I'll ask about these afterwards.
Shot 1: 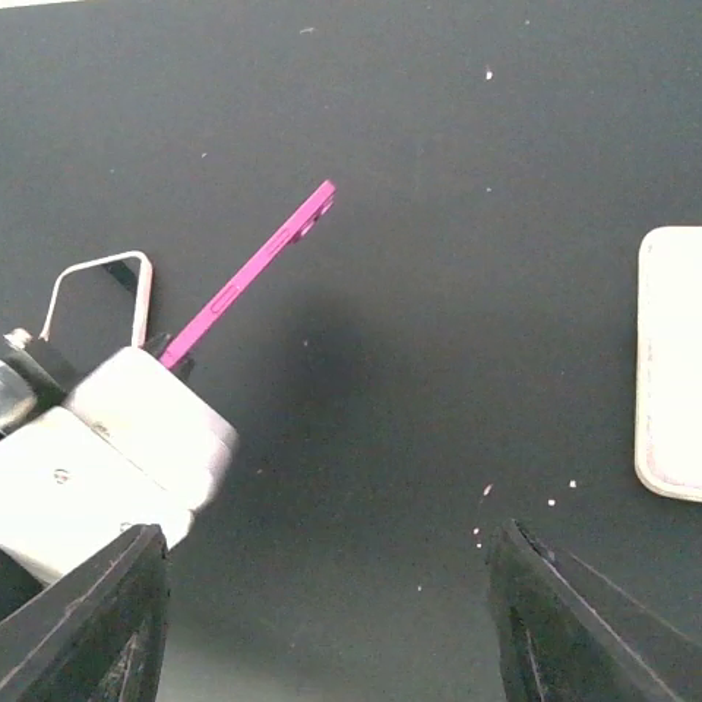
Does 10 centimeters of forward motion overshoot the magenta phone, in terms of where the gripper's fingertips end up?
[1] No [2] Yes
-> [1]
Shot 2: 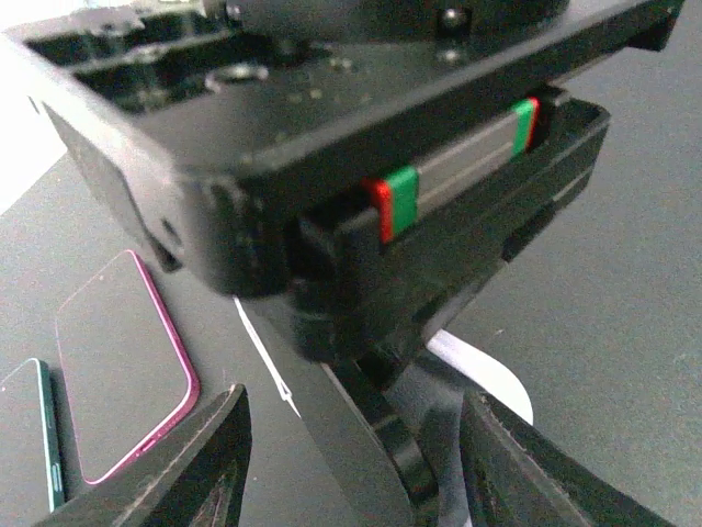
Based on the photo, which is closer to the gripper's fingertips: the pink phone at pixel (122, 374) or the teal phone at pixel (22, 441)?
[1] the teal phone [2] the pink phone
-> [2]
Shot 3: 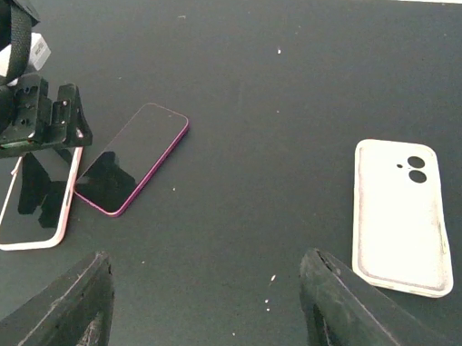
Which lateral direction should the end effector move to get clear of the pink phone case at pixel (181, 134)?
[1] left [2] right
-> [2]
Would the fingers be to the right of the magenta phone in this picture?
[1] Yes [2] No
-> [1]
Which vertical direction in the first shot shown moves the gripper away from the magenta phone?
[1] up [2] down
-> [2]
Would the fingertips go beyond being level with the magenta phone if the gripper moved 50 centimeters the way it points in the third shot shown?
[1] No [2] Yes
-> [2]
